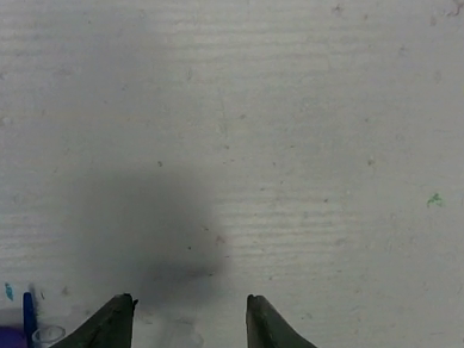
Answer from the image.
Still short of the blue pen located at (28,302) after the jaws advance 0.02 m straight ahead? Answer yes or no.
no
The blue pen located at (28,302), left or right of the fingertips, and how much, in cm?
5.8 cm to the left
